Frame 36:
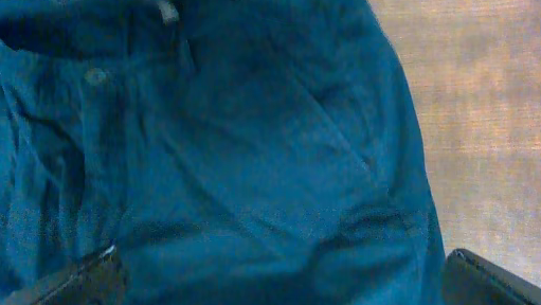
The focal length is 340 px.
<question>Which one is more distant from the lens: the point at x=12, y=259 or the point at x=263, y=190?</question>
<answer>The point at x=12, y=259.</answer>
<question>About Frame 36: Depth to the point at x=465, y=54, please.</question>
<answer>244 mm.</answer>
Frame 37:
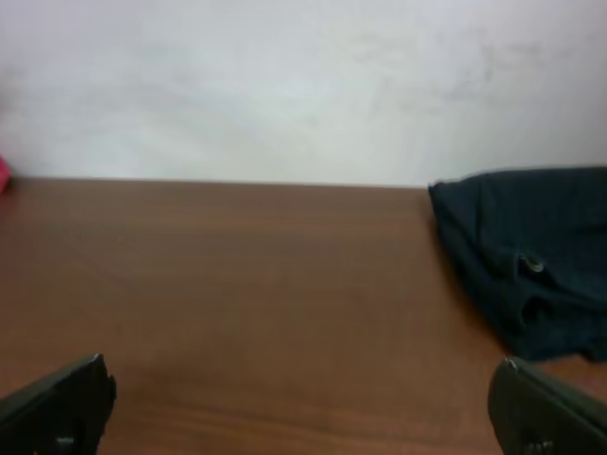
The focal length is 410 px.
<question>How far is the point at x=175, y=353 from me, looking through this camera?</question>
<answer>341 mm.</answer>
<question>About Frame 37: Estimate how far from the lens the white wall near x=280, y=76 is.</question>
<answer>561 mm.</answer>
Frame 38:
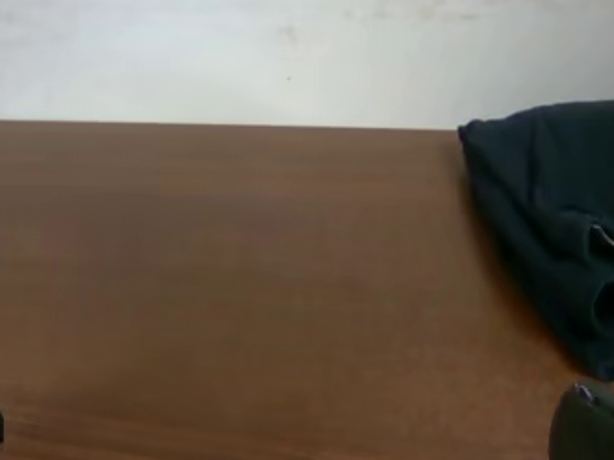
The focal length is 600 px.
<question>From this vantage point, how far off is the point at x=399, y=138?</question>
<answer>602 mm.</answer>
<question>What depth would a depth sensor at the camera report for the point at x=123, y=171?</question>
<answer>545 mm.</answer>
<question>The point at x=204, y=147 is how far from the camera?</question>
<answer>590 mm.</answer>
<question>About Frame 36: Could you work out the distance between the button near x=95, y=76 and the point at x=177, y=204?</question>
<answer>147 mm.</answer>
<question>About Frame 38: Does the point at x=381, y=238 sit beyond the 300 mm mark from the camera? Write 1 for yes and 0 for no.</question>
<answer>1</answer>
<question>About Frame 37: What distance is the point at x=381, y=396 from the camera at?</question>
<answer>298 mm.</answer>
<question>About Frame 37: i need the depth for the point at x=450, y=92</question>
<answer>542 mm.</answer>
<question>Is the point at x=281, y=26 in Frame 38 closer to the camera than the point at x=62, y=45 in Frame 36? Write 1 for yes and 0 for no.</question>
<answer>0</answer>
